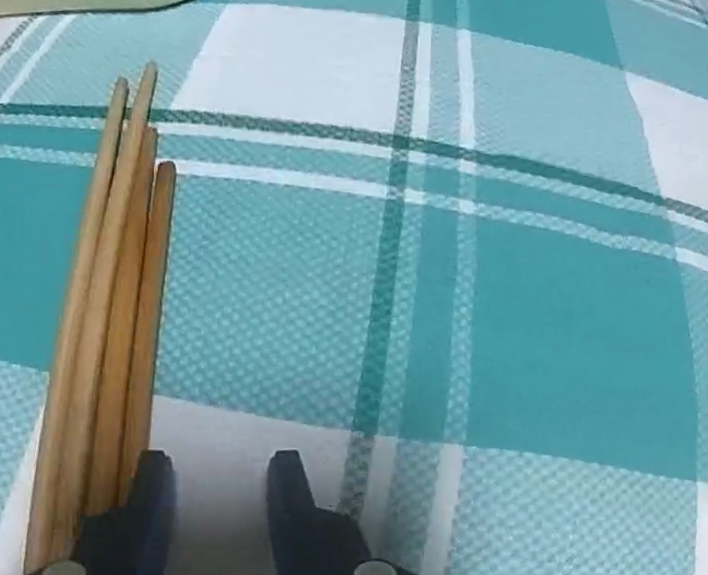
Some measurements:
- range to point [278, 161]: 173 millimeters.
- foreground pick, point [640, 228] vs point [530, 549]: Point [530, 549].
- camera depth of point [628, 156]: 192 millimeters.
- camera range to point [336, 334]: 144 millimeters.
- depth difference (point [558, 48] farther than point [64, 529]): 118 millimeters.
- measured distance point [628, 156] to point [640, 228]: 34 millimeters.
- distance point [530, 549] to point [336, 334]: 73 millimeters.
